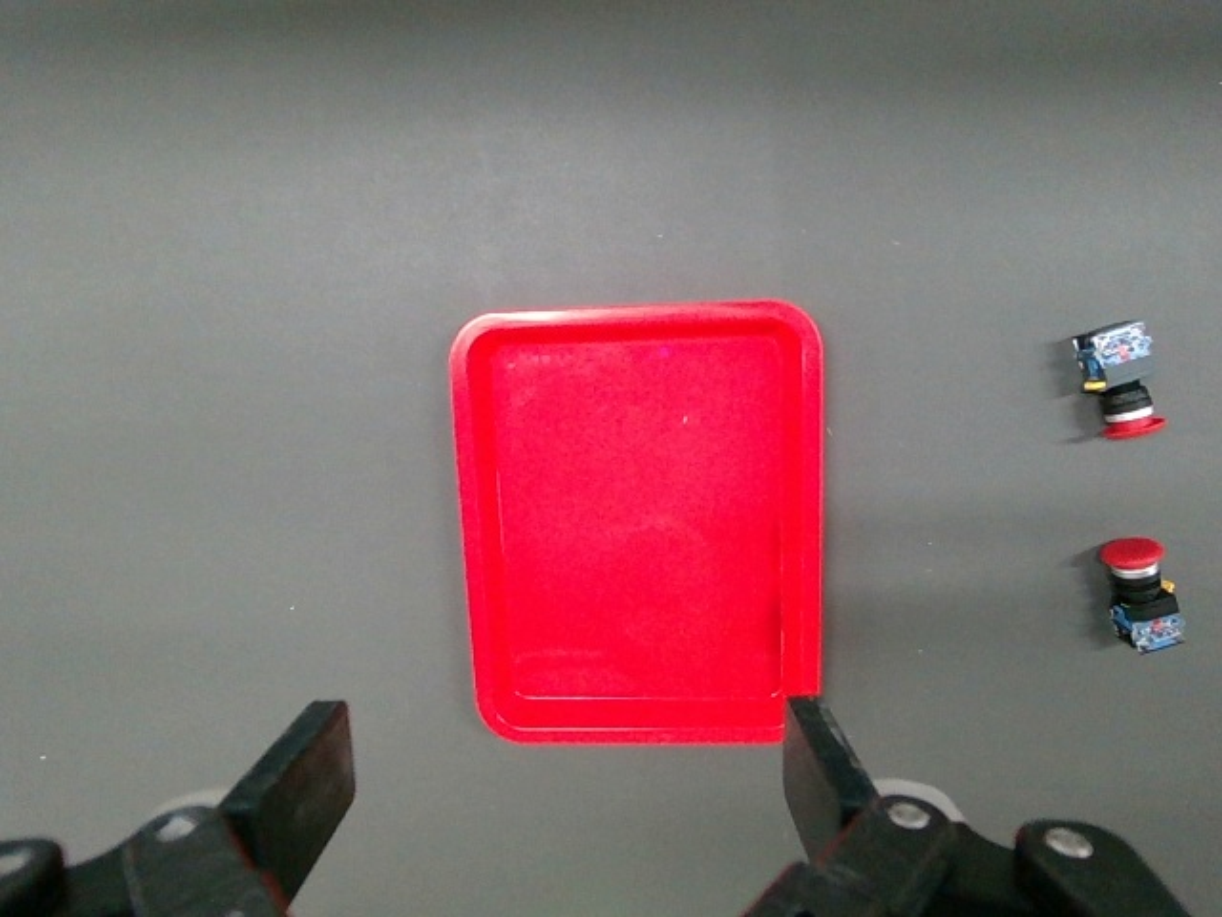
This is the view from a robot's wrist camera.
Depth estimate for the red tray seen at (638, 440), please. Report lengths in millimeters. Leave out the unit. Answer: 560
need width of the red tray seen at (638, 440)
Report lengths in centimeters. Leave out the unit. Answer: 26.7
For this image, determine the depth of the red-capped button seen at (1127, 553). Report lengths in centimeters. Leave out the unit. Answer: 53.3
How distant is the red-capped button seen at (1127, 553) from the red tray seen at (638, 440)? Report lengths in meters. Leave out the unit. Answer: 0.365
